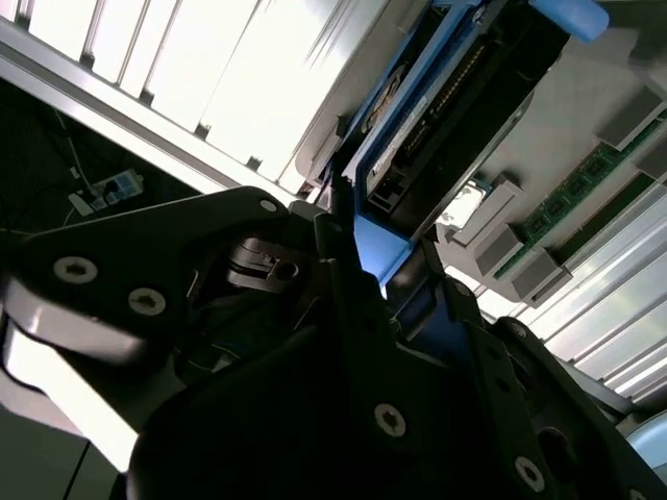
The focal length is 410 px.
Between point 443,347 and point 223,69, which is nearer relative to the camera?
point 443,347

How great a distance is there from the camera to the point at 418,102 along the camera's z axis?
0.438 ft

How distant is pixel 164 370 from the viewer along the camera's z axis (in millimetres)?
70

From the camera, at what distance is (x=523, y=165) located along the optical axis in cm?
26.5

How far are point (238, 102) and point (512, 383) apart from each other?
0.235m

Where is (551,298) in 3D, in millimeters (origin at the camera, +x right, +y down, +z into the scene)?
(175, 40, 326)

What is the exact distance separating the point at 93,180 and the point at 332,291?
1.294 metres

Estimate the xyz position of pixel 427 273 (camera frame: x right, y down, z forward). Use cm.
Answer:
(2.9, 0.8, 12.5)

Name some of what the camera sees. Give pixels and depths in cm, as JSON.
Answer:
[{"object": "disk", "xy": [449, 98], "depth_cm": 12.7}]

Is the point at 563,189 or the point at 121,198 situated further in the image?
the point at 121,198

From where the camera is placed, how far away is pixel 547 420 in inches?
3.75

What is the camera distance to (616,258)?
0.997ft

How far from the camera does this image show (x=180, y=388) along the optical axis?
0.068 m

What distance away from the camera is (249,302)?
10.5 cm

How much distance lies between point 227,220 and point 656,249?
33.0cm

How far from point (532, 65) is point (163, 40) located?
8.49 inches

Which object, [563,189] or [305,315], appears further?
[563,189]

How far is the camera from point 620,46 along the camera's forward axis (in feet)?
0.751
